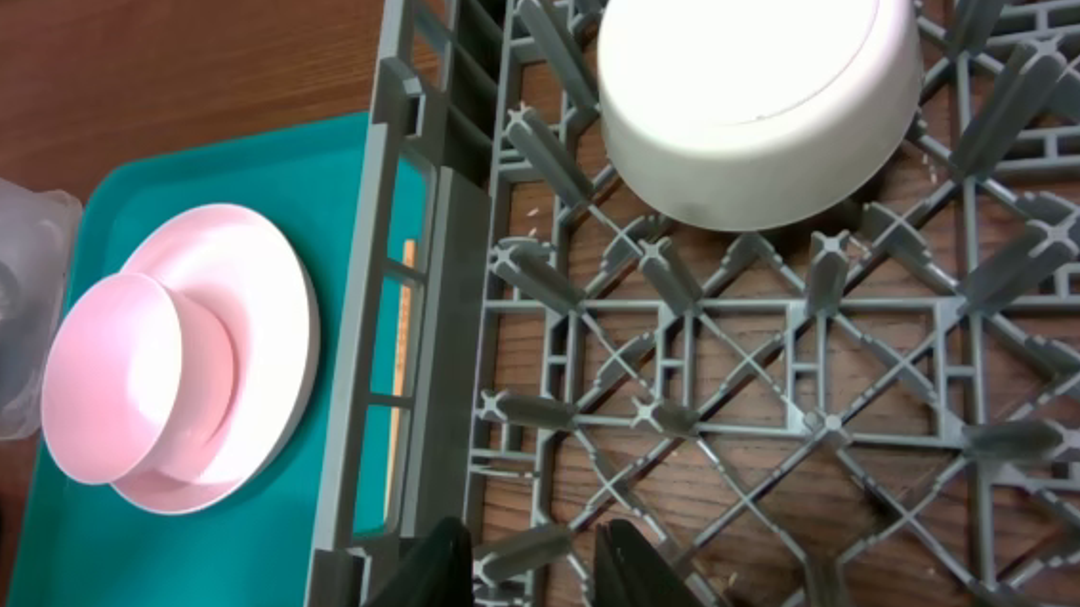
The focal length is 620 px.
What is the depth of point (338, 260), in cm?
36.1
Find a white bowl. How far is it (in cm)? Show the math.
Pixel: (762, 71)
Opposite edges: (602, 106), (916, 106)
Apparent size = 916 − 602 = 314 px
Physical size ≈ 10.5 cm
Depth = focal length × physical size / apparent size = 620 × 10.5 / 314 = 20.7 cm
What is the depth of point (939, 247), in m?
0.24
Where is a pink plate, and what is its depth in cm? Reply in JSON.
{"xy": [216, 252], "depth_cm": 39.4}
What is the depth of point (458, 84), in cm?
29.3
